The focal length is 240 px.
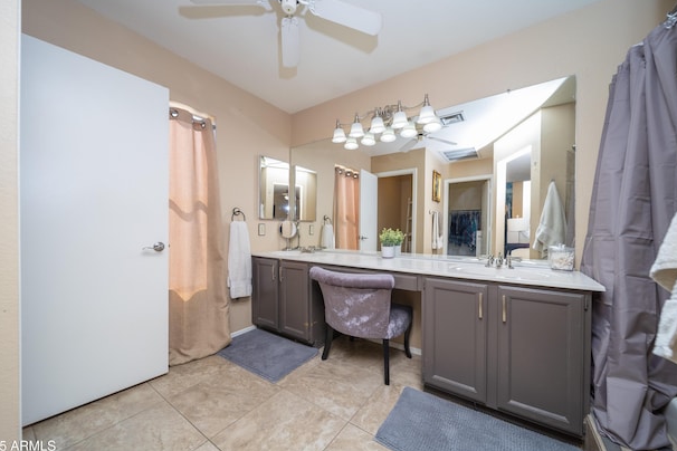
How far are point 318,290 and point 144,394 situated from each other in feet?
4.46

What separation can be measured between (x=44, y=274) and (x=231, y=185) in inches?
54.2

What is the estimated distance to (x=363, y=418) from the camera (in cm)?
137

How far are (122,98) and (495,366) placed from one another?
2.79 m

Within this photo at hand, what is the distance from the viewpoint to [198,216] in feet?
6.73

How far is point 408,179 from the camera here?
7.33 feet

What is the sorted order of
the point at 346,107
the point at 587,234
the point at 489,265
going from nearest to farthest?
the point at 587,234, the point at 489,265, the point at 346,107

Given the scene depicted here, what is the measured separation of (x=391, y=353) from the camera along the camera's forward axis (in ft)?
6.90

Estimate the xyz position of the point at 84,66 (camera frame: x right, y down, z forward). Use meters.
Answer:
(-1.52, -0.95, 1.42)

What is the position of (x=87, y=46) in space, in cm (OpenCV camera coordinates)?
(-164, -117, 156)

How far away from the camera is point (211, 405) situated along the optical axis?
4.71 feet

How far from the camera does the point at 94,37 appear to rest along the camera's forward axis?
1586 mm

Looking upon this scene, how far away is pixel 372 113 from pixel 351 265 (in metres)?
1.49

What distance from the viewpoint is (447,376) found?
4.88 ft

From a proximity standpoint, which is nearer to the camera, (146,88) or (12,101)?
(12,101)

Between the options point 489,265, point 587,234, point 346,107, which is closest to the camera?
point 587,234

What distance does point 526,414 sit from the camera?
4.18 feet

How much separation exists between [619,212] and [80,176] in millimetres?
2850

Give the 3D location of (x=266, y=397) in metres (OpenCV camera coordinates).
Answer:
(-0.46, 1.10, 1.52)

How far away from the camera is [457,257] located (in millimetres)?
2031

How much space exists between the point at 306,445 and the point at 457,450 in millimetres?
738

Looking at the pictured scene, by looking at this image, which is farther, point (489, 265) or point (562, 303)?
point (489, 265)

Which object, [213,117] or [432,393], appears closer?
[432,393]
